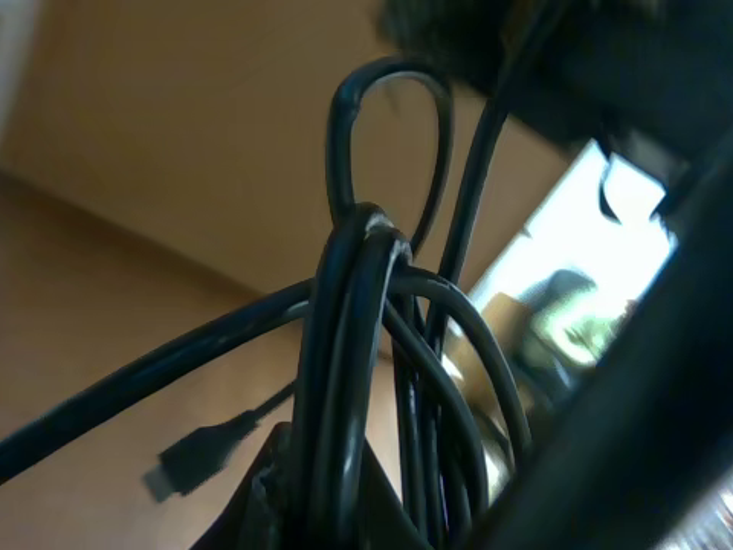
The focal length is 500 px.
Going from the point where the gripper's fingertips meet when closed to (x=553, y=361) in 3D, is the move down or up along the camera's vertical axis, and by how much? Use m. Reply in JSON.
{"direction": "down", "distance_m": 0.432}

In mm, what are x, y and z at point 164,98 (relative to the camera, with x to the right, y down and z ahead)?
(-323, -281, 764)

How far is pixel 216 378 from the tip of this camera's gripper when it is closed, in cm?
57.8

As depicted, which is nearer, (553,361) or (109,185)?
(109,185)

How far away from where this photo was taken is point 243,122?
2.614 feet

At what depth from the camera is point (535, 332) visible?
9.444ft

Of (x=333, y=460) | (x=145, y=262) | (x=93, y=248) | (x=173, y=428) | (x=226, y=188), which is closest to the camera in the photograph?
(x=333, y=460)

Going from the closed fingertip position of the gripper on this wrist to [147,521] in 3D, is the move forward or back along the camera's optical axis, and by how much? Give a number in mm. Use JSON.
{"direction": "forward", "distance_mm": 320}

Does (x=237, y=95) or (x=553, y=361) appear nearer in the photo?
(x=237, y=95)

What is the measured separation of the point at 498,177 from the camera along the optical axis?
0.912 meters

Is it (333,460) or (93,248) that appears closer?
(333,460)

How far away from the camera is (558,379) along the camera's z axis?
2.718 m

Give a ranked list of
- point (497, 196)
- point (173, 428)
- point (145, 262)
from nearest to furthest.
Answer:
1. point (173, 428)
2. point (145, 262)
3. point (497, 196)

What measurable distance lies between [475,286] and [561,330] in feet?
6.481

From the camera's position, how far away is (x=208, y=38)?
2.421 ft

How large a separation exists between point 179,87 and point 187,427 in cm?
52.6

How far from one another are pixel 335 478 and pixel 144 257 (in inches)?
31.31

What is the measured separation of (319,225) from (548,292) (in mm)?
2294

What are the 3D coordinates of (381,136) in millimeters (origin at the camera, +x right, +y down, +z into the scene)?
(23, -234, 844)

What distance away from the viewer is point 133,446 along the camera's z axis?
469 millimetres

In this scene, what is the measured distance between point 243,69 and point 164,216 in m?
0.281

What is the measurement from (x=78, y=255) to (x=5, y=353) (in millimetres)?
239

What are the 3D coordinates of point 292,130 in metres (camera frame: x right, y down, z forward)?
(-0.124, -0.238, 0.813)

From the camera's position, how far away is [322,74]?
78.2 centimetres

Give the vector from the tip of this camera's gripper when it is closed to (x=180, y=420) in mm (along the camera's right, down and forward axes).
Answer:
(-198, 128, 440)

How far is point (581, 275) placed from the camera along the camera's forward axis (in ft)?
9.208

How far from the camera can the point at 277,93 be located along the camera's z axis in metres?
0.785
